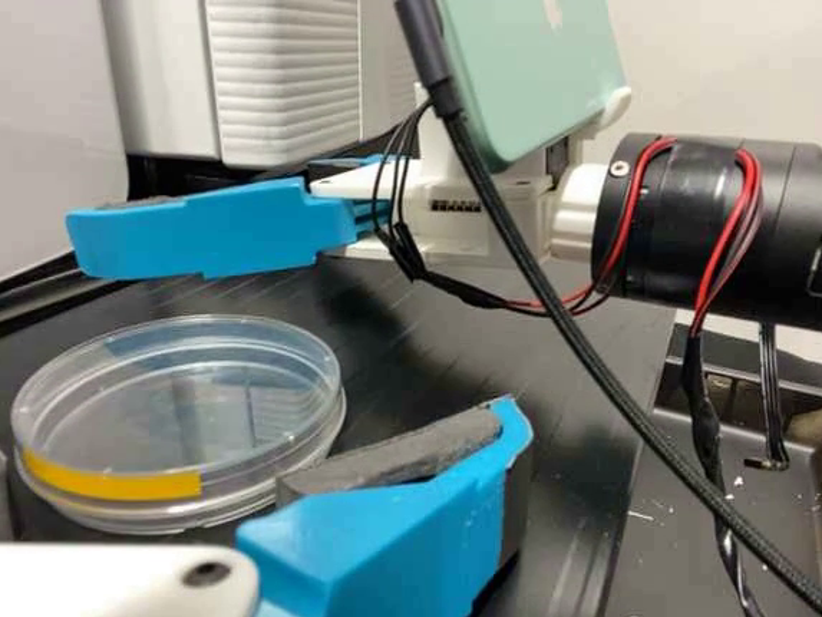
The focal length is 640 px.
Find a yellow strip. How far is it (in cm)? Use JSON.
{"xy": [174, 487], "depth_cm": 16.3}
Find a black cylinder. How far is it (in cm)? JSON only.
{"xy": [805, 261], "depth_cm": 18.0}
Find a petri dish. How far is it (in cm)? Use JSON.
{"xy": [161, 426], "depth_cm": 19.0}
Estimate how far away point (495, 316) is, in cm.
29.9
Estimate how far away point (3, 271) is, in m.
0.316
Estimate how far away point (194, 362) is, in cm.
22.5
